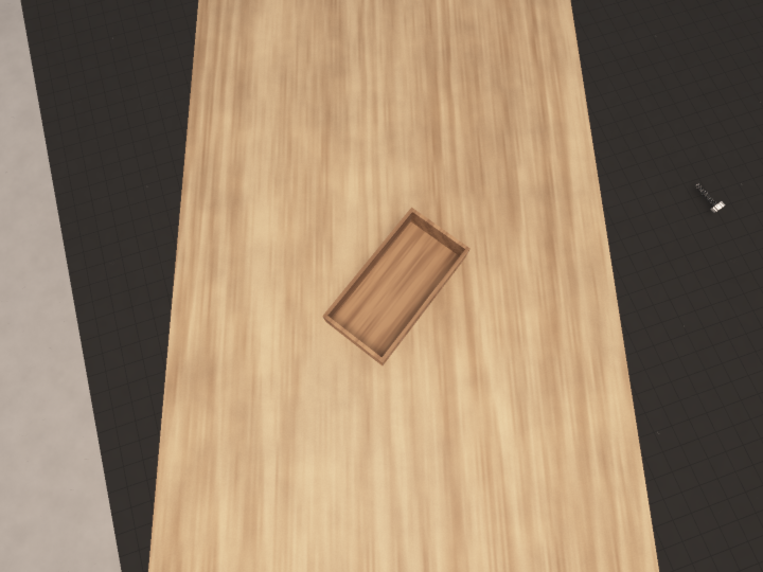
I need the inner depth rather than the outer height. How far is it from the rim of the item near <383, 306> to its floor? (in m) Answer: 0.020
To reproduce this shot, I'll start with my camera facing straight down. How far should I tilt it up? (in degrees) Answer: 15
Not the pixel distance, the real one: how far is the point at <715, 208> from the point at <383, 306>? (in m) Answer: 0.274
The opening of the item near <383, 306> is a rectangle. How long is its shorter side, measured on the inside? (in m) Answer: 0.049
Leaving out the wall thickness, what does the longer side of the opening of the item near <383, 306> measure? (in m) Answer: 0.101
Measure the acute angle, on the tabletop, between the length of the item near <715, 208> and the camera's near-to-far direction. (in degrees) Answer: 34
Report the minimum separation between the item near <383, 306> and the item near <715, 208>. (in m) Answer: 0.196
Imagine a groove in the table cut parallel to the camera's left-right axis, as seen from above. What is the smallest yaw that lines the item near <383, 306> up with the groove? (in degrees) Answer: 52
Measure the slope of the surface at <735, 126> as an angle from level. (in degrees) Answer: 0
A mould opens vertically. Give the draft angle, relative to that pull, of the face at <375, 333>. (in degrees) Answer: 90
